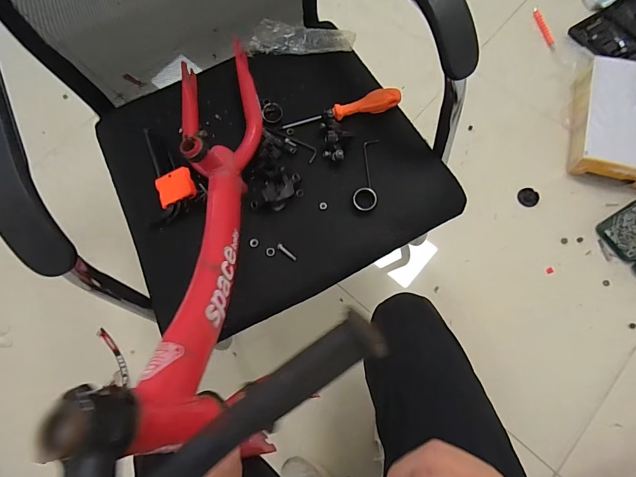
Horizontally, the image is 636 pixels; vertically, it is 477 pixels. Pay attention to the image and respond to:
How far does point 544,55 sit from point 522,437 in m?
1.079

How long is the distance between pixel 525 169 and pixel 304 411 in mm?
882

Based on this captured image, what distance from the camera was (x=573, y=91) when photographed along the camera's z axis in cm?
104.2

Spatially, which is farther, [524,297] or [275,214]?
[524,297]

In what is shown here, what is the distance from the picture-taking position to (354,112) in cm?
55.8

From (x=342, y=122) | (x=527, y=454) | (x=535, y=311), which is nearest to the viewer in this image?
(x=342, y=122)

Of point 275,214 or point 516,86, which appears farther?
point 516,86

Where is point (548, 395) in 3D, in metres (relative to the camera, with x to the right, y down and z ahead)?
(0.554, 0.377, 0.860)

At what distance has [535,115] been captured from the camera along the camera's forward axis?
3.435 feet

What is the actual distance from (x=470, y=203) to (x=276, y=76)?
2.120 feet

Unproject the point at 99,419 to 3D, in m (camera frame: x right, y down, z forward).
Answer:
(-0.139, 0.115, 0.230)

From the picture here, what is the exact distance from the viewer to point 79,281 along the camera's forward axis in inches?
16.01

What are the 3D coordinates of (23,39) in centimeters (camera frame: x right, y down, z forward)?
(-40.2, -27.2, 49.0)

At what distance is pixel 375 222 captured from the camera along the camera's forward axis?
51.6cm

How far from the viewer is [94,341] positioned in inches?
40.17

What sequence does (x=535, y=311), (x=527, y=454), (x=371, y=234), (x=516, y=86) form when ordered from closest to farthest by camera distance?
(x=371, y=234), (x=527, y=454), (x=535, y=311), (x=516, y=86)

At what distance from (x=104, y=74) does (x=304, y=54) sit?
32.76 inches

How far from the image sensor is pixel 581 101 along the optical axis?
1.012 metres

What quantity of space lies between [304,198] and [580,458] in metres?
0.861

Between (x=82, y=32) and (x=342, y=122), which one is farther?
(x=82, y=32)

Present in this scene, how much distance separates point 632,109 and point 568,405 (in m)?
0.780

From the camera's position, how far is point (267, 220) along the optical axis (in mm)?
525

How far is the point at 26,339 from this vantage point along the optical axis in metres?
0.974
